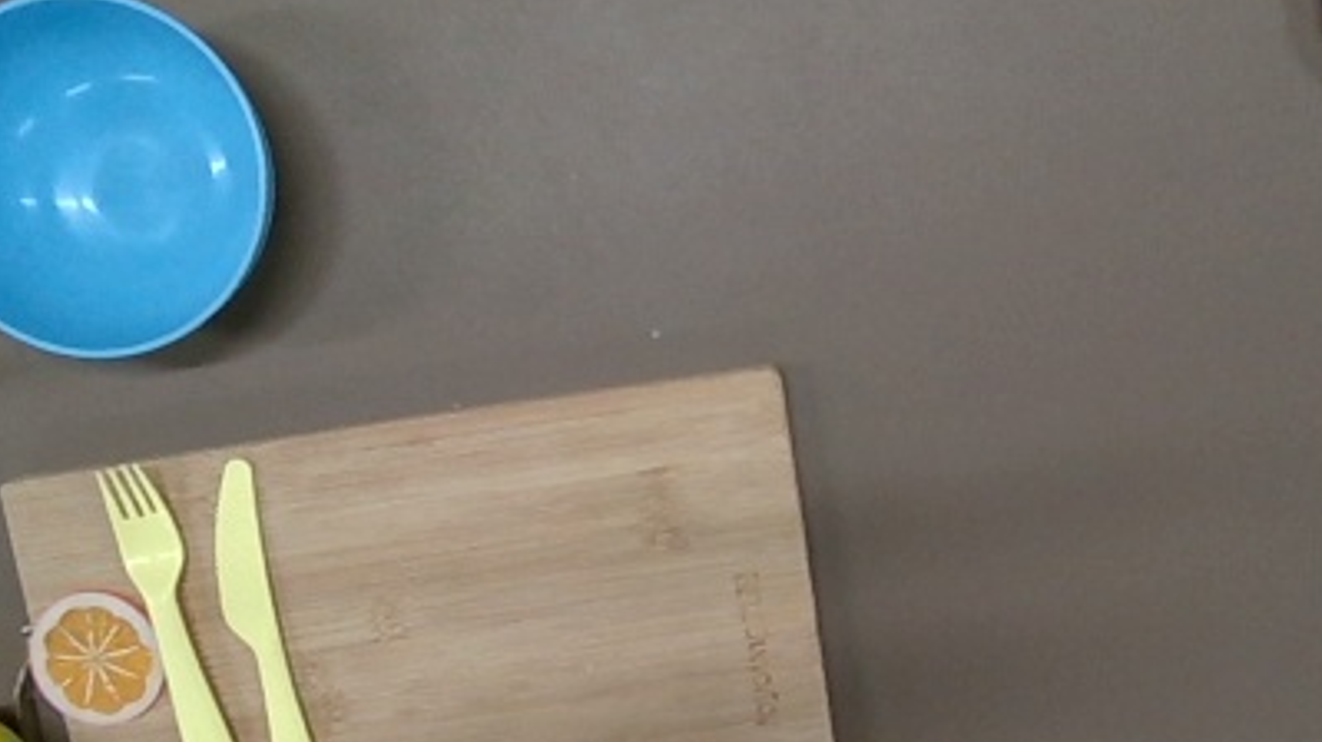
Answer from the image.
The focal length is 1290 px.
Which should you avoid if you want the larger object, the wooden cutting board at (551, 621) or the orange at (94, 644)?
The orange

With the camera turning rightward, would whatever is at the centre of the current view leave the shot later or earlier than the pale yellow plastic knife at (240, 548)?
Later

